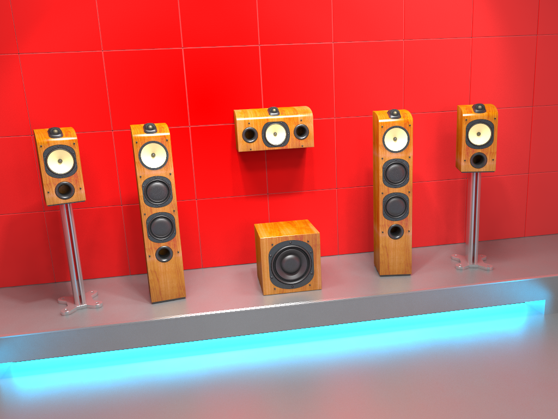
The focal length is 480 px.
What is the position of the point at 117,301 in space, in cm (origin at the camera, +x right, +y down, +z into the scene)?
(-97, 56, 292)

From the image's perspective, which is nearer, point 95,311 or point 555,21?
point 95,311

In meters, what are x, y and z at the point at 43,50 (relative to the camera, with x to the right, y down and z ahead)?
(-1.46, -0.99, 3.00)

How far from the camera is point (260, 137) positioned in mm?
3085

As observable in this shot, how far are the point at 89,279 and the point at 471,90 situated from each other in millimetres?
3004

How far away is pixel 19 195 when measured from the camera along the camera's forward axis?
3.16 m

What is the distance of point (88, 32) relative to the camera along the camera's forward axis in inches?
119

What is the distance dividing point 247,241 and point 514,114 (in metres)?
2.17

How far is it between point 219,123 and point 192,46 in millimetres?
521

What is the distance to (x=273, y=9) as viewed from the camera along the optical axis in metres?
3.15

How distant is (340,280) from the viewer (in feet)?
10.1

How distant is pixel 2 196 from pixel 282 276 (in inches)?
74.7

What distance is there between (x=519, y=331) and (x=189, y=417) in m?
1.93

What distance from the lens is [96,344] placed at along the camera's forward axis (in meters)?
2.63

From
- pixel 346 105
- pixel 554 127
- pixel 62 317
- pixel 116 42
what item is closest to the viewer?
pixel 62 317

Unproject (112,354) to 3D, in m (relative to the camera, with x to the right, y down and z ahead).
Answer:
(-0.97, 0.84, 2.80)

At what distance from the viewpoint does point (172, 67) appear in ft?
10.3

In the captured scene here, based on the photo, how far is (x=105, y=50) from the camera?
306cm

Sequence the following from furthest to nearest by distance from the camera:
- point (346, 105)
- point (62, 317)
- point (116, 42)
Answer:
point (346, 105) > point (116, 42) > point (62, 317)

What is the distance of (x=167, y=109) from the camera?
3184 mm

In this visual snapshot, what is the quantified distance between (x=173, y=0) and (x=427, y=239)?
244 centimetres

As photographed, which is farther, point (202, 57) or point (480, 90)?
point (480, 90)

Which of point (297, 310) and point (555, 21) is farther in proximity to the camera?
point (555, 21)
